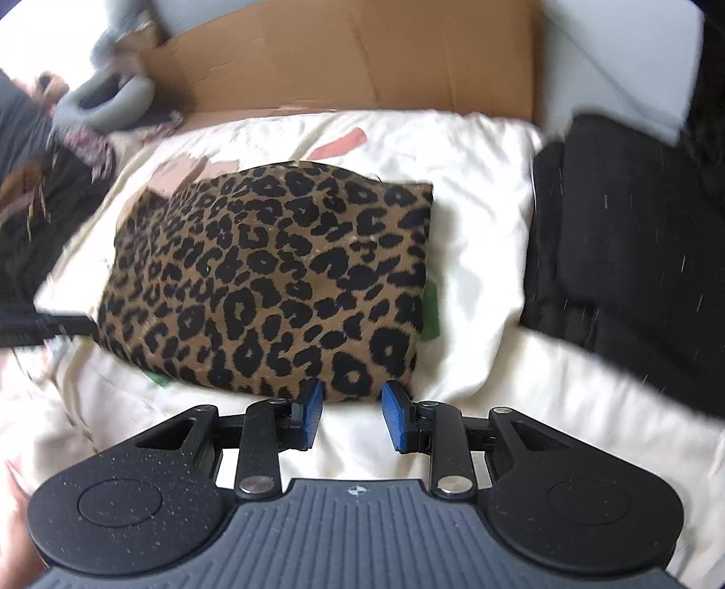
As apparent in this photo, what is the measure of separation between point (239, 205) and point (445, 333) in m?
0.194

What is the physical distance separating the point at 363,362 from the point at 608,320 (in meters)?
0.148

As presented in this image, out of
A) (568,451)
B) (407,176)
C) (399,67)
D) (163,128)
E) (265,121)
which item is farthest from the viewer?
(163,128)

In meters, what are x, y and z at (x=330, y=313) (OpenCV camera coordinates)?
(-0.020, 0.003, 0.207)

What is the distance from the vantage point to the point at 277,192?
0.263 meters

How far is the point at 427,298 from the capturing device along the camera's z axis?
221 millimetres

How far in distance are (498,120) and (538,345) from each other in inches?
11.11

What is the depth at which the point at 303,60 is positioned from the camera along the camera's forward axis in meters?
0.416

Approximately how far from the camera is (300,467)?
163 millimetres

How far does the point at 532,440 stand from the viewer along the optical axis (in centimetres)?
7.4

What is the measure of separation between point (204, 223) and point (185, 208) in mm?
54

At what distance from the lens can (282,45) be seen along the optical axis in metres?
0.408

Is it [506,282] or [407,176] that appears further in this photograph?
[407,176]

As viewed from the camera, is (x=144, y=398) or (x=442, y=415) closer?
(x=442, y=415)

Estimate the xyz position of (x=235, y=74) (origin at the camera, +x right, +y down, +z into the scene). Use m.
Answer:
(-0.247, -0.456, 0.504)

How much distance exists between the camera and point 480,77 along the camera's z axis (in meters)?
0.311

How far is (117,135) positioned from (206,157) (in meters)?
0.339

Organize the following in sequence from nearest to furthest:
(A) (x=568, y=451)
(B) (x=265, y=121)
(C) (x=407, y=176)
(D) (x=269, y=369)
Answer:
(A) (x=568, y=451), (D) (x=269, y=369), (C) (x=407, y=176), (B) (x=265, y=121)

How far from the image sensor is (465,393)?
17.3 centimetres

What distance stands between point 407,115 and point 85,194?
541mm

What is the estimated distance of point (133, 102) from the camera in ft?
1.687

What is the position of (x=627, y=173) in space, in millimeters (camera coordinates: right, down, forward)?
(224, -115, 202)

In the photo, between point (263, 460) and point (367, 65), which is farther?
point (367, 65)
